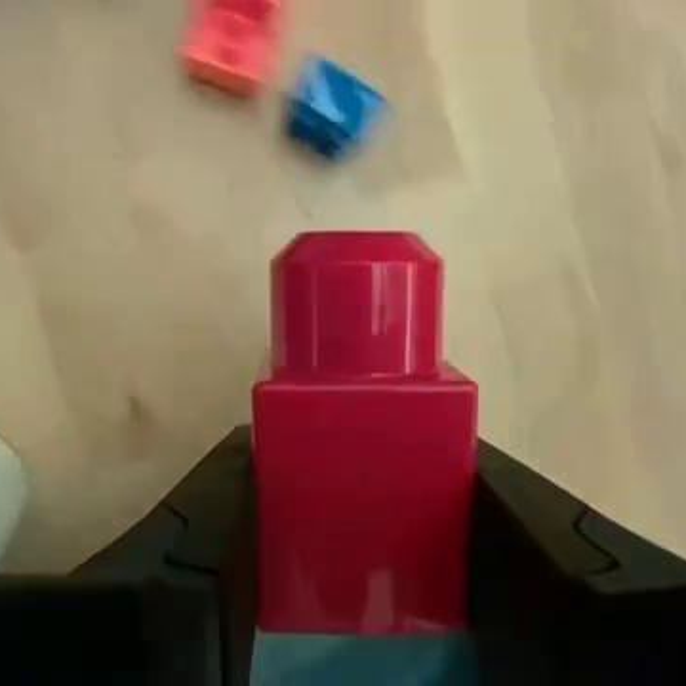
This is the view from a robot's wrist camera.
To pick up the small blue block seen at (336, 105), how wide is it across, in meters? Around 0.032 m
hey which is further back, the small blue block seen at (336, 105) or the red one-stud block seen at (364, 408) The small blue block
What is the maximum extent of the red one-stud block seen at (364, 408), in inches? Around 2.2 in
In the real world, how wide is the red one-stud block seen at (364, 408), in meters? Around 0.030 m
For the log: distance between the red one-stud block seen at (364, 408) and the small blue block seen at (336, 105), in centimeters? Around 18.4 cm
